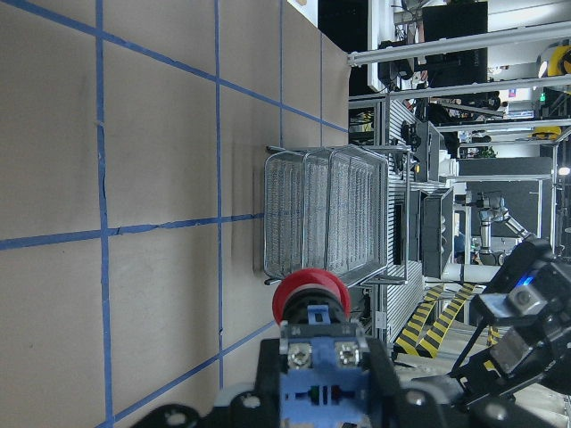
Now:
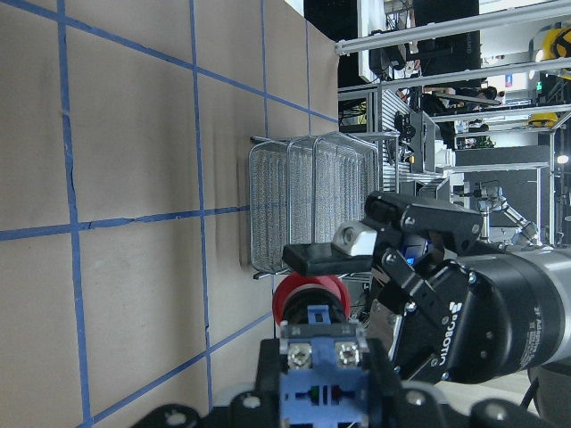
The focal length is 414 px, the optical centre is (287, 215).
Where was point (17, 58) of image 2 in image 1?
[59, 71]
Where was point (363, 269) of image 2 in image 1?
moved
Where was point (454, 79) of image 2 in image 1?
[461, 92]
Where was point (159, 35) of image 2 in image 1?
[186, 48]
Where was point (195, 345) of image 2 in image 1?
[209, 348]
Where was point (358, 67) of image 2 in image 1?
[367, 77]
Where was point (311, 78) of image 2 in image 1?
[324, 89]
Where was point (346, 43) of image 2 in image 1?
[358, 55]
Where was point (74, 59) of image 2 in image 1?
[109, 72]
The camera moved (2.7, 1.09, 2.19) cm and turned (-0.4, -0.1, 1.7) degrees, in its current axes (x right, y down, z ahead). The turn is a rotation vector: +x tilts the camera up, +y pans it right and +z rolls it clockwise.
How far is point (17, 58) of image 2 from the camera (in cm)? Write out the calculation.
In image 1: (59, 71)
Lens distortion: small
Corrected for the turn = (59, 71) rotated by (0.4, 0.1, -1.7) degrees = (55, 75)
Shift in x = 55 - 17 = 38 px
Pixels from centre = 55 - 287 = -232 px
Depth = (focal length * move right - pixels from centre * move ahead) / shift = (414 * 2.7 - (-232) * 2.19) / 38 = (1117.8 - (-508.08)) / 38 = 1625.88 / 38 = 42.8 cm
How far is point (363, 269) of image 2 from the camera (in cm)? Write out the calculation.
In image 1: it moved, so can't triangulate
Estimated depth: about 18.4 cm
